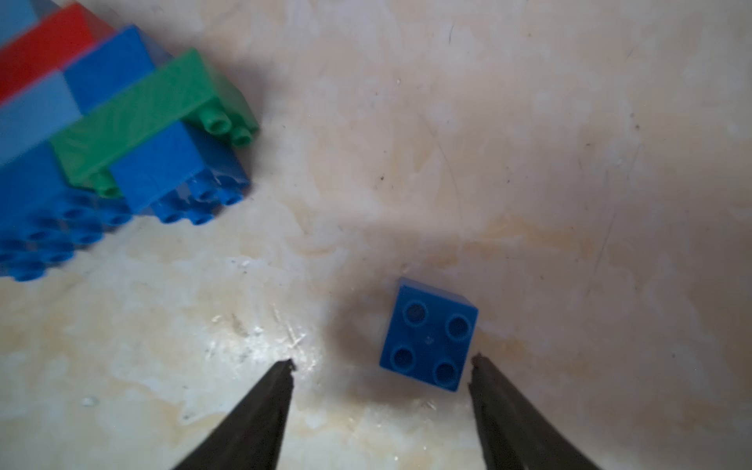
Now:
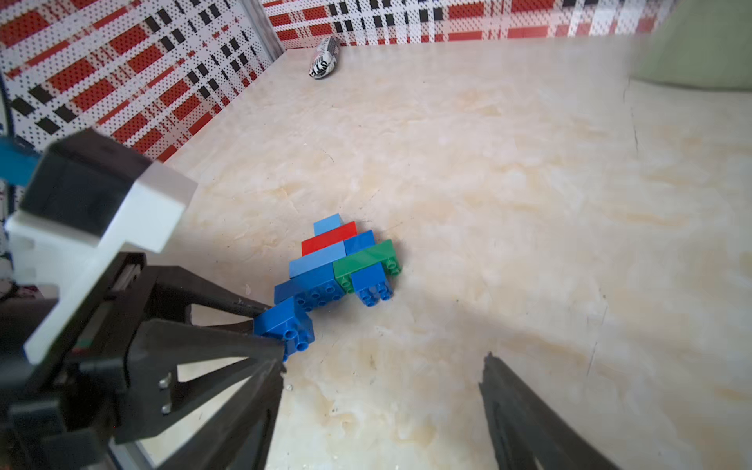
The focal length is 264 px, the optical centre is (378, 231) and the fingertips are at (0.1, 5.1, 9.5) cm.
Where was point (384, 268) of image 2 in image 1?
[200, 133]
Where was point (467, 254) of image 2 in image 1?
[395, 70]
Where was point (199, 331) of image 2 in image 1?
out of view
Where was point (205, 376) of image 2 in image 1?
out of view
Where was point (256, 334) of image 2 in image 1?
out of view
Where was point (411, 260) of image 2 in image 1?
[280, 102]
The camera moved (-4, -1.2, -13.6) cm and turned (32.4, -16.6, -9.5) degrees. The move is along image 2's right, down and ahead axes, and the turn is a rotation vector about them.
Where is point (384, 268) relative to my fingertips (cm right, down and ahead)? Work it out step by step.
Same point in image 1: (200, 133)
Lens distortion: small
With the camera's turn undone = (200, 133) rotated by (-32.4, 16.6, 9.5) degrees = (306, 272)
Shift in x = 306 - 384 = -78 px
Pixels from centre = 306 - 378 = -72 px
Depth = (focal length * move right - pixels from centre * move ahead) / shift = (264 * (-4) - (-72) * (-13.6)) / (-78) = (-1056 - 979.2) / (-78) = -2035.2 / (-78) = 26.1 cm
Right of the camera ≈ 0.6 cm
Down from the camera ≈ 3.4 cm
From the fingertips = (right, down, depth) - fingertips = (0.6, 3.4, 26.1) - (0.1, 5.1, 9.5) = (0.5, -1.7, 16.6) cm
Between the fingers? no
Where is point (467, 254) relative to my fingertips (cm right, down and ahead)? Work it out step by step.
Same point in image 1: (395, 70)
Lens distortion: small, but non-square pixels can throw off triangulation
Depth by eye ≈ 27.0 cm
Right of the camera ≈ 9.2 cm
Down from the camera ≈ 2.2 cm
From the fingertips = (right, down, depth) - fingertips = (9.2, 2.2, 27.0) - (0.1, 5.1, 9.5) = (9.1, -2.9, 17.5) cm
Between the fingers? no
